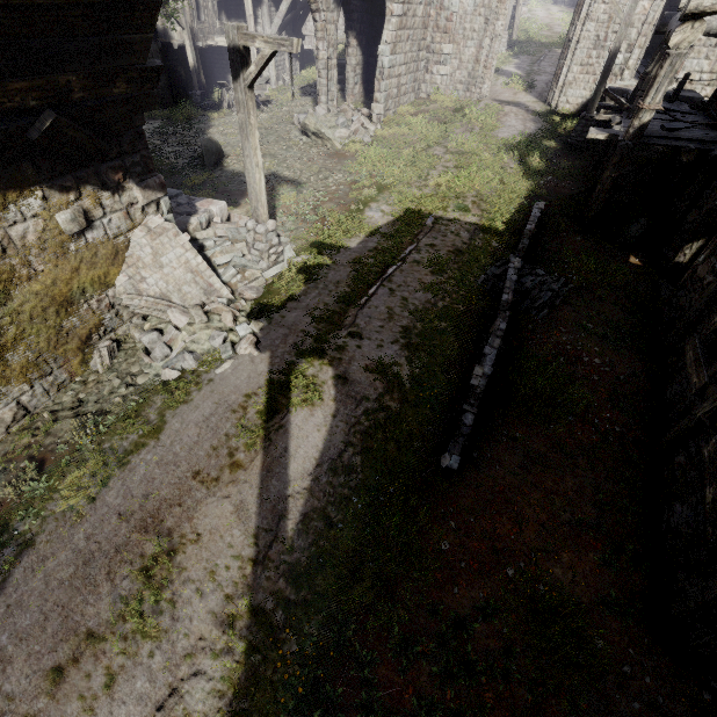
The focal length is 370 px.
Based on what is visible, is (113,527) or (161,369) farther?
(161,369)

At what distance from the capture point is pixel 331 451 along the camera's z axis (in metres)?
5.99

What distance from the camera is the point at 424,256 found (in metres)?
9.92

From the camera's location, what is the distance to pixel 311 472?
5.75m

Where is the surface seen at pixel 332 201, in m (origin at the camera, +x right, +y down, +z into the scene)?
(-0.88, -5.25, 12.33)

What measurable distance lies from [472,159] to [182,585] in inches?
623

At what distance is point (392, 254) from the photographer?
32.5ft

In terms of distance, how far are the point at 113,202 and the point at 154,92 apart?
22212mm

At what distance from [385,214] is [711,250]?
7.75m

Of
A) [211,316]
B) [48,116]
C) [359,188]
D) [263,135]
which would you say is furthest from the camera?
[263,135]

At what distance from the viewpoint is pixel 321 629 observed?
4581 millimetres

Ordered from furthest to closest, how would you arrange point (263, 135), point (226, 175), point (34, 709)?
point (263, 135) > point (226, 175) > point (34, 709)

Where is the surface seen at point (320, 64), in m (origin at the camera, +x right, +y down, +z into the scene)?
(-1.75, -13.62, 17.02)

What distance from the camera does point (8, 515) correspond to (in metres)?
5.45

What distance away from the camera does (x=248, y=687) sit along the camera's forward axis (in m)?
4.16

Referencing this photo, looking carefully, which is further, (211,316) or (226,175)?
(226,175)

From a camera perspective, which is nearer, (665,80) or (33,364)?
(33,364)

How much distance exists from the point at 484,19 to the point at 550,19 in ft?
92.3

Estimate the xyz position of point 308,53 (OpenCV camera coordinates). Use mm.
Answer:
(-4630, -27875, 33641)

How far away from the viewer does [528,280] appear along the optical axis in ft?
29.1

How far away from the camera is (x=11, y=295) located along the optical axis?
579cm

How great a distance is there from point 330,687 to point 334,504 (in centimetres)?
200

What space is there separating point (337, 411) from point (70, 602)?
425 centimetres
